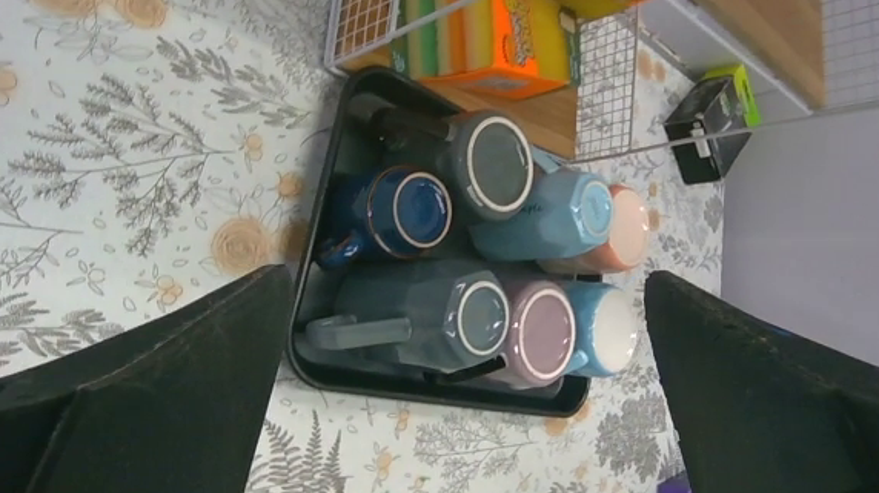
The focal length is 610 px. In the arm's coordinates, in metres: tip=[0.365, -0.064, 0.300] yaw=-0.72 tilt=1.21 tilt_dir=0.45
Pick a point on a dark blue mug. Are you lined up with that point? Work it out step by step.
Dark blue mug: pixel (389, 214)
Where the gripper would land if lowered straight down: (118, 293)
Error right in the picture ≈ 0.130 m
Error up in the picture ≈ 0.052 m
Picture right, in the arm's axes = (cos(yaw), sin(yaw)) = (cos(-0.72), sin(-0.72)) = (0.752, -0.659)
Picture up, in the arm's axes = (-sin(yaw), cos(yaw)) = (0.659, 0.752)
Move = error right · picture right + error up · picture up = 0.130 · (0.752, -0.659) + 0.052 · (0.659, 0.752) = (0.132, -0.047) m
Goal = tip + move = (0.365, -0.064) + (0.132, -0.047) = (0.497, -0.111) m
Distance to move = √(0.132² + (-0.047)²) = 0.140 m
Lined up (within 0.02 m)? 0.140 ≥ 0.02, so no
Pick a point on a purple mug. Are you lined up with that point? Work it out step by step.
Purple mug: pixel (540, 340)
Where the gripper would land if lowered straight down: (118, 293)
Error right in the picture ≈ 0.272 m
Error up in the picture ≈ -0.031 m
Picture right, in the arm's axes = (cos(yaw), sin(yaw)) = (cos(-0.72), sin(-0.72)) = (0.752, -0.659)
Picture up, in the arm's axes = (-sin(yaw), cos(yaw)) = (0.659, 0.752)
Move = error right · picture right + error up · picture up = 0.272 · (0.752, -0.659) + (-0.031) · (0.659, 0.752) = (0.184, -0.203) m
Goal = tip + move = (0.365, -0.064) + (0.184, -0.203) = (0.549, -0.267) m
Distance to move = √(0.184² + (-0.203)²) = 0.274 m
Lined up (within 0.02 m)? 0.274 ≥ 0.02, so no
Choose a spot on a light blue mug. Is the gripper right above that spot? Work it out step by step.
Light blue mug: pixel (609, 326)
Where the gripper would land if lowered straight down: (118, 293)
Error right in the picture ≈ 0.363 m
Error up in the picture ≈ -0.022 m
Picture right, in the arm's axes = (cos(yaw), sin(yaw)) = (cos(-0.72), sin(-0.72)) = (0.752, -0.659)
Picture up, in the arm's axes = (-sin(yaw), cos(yaw)) = (0.659, 0.752)
Move = error right · picture right + error up · picture up = 0.363 · (0.752, -0.659) + (-0.022) · (0.659, 0.752) = (0.258, -0.256) m
Goal = tip + move = (0.365, -0.064) + (0.258, -0.256) = (0.623, -0.320) m
Distance to move = √(0.258² + (-0.256)²) = 0.363 m
Lined up (within 0.02 m)? 0.363 ≥ 0.02, so no
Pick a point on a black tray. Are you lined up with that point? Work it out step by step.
Black tray: pixel (352, 152)
Where the gripper would land if lowered straight down: (118, 293)
Error right in the picture ≈ 0.150 m
Error up in the picture ≈ 0.109 m
Picture right, in the arm's axes = (cos(yaw), sin(yaw)) = (cos(-0.72), sin(-0.72)) = (0.752, -0.659)
Picture up, in the arm's axes = (-sin(yaw), cos(yaw)) = (0.659, 0.752)
Move = error right · picture right + error up · picture up = 0.150 · (0.752, -0.659) + 0.109 · (0.659, 0.752) = (0.185, -0.017) m
Goal = tip + move = (0.365, -0.064) + (0.185, -0.017) = (0.550, -0.081) m
Distance to move = √(0.185² + (-0.017)²) = 0.186 m
Lined up (within 0.02 m)? 0.186 ≥ 0.02, so no
